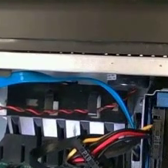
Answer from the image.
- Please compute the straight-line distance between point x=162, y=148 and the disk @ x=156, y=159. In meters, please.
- 0.008 m.
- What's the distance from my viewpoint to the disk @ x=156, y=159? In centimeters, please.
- 19.0 cm.
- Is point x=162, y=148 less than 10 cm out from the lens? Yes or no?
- No.
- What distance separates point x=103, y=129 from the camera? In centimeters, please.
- 25.4 cm.
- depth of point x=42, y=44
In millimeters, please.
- 190 mm.
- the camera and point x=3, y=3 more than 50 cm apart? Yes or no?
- No.
